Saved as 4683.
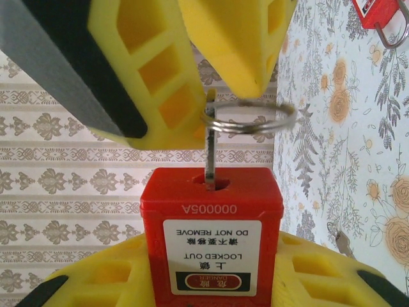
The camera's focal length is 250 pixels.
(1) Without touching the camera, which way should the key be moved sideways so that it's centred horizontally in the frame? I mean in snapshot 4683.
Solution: left
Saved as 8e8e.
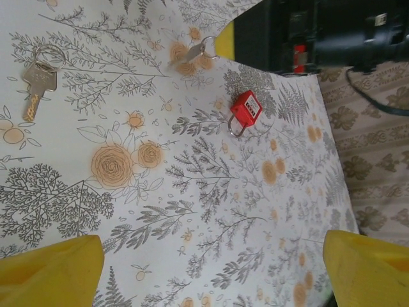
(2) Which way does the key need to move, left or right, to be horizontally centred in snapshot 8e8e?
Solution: right
